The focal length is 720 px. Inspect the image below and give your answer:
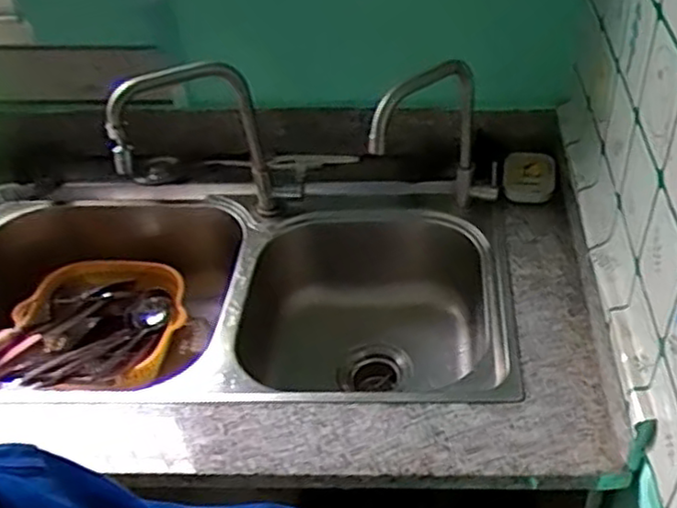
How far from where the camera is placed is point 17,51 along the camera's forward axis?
1140 mm

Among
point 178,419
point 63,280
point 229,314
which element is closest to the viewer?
point 178,419

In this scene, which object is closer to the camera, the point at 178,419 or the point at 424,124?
the point at 178,419

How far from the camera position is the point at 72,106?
1.176m

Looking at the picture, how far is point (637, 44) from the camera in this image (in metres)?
0.698

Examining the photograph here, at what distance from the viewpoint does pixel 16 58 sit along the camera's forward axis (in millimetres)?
1144

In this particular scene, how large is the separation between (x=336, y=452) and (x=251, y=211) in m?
0.477

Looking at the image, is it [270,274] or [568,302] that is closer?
[568,302]

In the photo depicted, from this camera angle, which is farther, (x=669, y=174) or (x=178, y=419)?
(x=178, y=419)

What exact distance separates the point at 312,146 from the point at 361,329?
0.988ft

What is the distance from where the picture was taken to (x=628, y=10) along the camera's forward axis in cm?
71.9

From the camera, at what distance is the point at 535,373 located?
0.807 m

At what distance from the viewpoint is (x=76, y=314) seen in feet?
3.572

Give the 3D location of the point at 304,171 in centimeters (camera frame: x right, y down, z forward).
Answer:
(-5.0, -12.9, 114.2)

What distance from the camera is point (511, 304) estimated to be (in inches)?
35.35

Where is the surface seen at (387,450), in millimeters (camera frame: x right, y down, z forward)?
(53, 207, 755)

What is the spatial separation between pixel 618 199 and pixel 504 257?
204 millimetres

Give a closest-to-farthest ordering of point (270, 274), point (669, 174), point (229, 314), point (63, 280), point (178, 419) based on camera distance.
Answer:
1. point (669, 174)
2. point (178, 419)
3. point (229, 314)
4. point (270, 274)
5. point (63, 280)

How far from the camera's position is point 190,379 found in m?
0.891

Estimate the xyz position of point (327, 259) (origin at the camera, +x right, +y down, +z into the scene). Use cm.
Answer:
(-1.4, 0.9, 108.4)

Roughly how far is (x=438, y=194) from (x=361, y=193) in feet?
0.390

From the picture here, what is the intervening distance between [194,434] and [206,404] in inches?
1.72

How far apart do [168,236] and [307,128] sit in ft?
0.963
